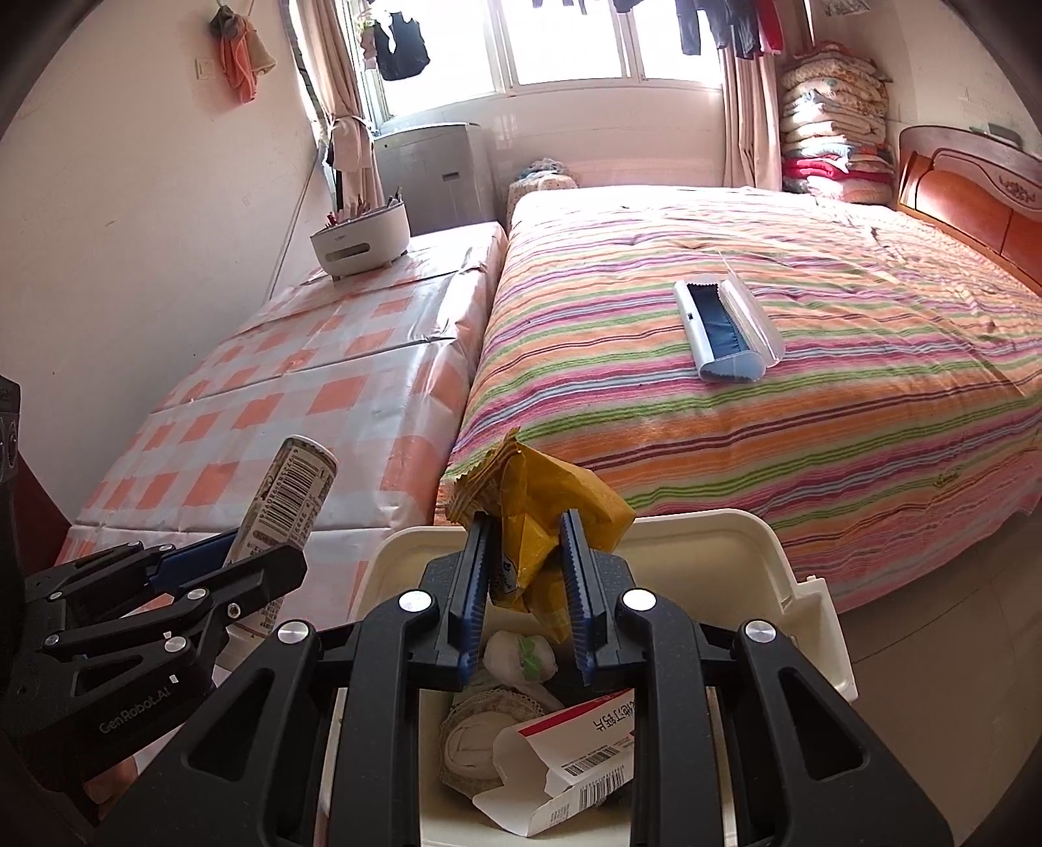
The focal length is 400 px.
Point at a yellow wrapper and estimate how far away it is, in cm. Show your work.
Location: (519, 483)
Edges: (491, 596), (566, 462)
Size in the image = √((566 − 491)² + (596 − 462)²) = 154 px
Real size ≈ 4.5 cm
Distance = focal length × real size ÷ size in the image = 400 × 4.5 ÷ 154 = 11.7 cm
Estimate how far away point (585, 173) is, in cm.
218.4
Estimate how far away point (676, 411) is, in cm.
26.2
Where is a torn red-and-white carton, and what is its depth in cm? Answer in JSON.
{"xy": [559, 763], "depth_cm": 14.9}
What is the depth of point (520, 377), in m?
0.33
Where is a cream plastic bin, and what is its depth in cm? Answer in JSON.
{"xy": [721, 563], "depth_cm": 19.1}
